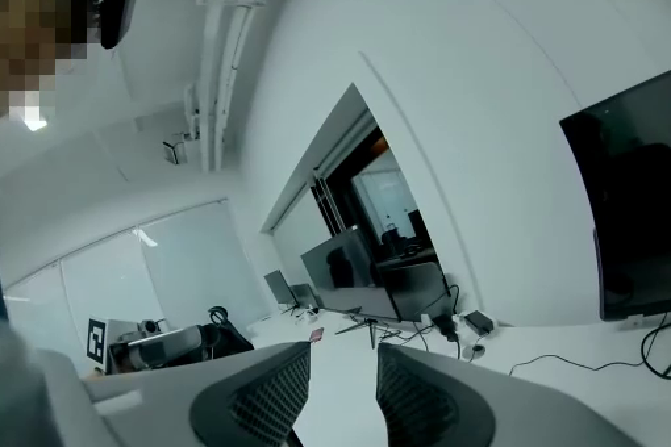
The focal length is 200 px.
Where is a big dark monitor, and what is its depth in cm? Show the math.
Position in the image: (340, 266)
Edge pixels: (329, 240), (362, 316)
Apparent span = sqrt((362 - 329)^2 + (316 - 240)^2) = 83 px
Real span ≈ 35.7 cm
Distance = focal length * real span / apparent span = 200 * 35.7 / 83 = 86.0 cm
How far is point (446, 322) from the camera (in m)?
0.573
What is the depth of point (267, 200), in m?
1.847
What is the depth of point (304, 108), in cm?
96.5
